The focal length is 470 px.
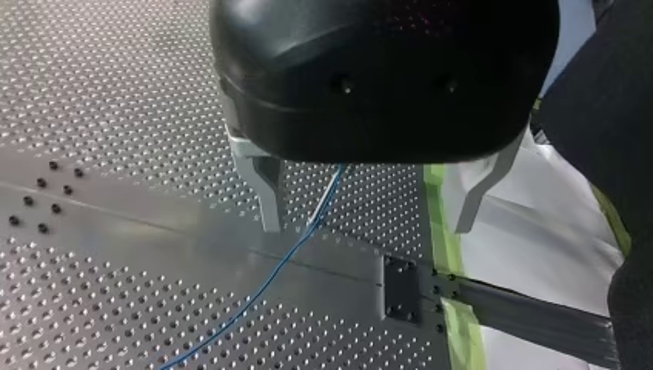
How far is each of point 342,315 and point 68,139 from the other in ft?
1.39

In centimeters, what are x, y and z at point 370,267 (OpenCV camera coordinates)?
(5.4, 9.5, 65.4)

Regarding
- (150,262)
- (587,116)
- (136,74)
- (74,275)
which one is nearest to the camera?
(74,275)

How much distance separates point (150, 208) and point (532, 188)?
0.73 metres

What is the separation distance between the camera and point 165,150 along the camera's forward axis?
26.02 inches

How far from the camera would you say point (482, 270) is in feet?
2.40

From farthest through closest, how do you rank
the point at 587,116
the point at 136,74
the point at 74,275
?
the point at 587,116 > the point at 136,74 > the point at 74,275

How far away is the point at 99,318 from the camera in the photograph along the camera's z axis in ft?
1.59

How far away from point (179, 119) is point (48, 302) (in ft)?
1.08

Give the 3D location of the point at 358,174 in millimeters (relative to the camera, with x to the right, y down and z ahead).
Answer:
(43, -41, 771)

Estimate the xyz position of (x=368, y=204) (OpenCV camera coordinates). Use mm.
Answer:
(58, 7, 737)

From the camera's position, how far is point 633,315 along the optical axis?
2.425 feet

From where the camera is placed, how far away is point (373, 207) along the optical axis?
735 millimetres

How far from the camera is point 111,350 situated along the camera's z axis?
468 mm

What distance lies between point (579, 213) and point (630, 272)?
16.0cm

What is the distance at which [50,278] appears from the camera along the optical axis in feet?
1.61

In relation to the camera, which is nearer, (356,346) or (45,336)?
(45,336)

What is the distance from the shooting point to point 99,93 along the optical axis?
687mm

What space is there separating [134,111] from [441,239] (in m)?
0.50

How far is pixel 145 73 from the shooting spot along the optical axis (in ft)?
2.46

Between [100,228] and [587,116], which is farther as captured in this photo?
[587,116]

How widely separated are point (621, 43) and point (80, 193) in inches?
40.94

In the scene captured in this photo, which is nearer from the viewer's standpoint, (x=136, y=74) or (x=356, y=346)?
(x=356, y=346)
